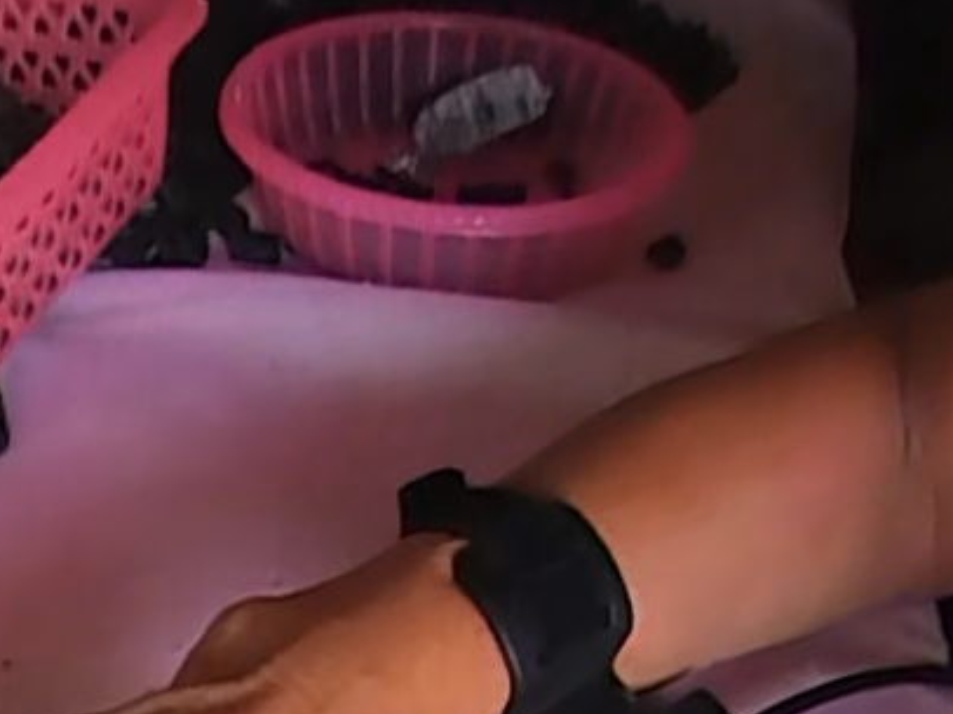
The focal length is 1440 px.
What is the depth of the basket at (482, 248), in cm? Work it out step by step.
Edge pixels: (219, 106), (690, 159)
Physical size ≈ 18.5 cm
Size in pixels = sqrt((690 - 219)^2 + (159 - 106)^2) = 474 px
Depth = focal length * physical size / size in pixels = 1440 * 18.5 / 474 = 56.2 cm
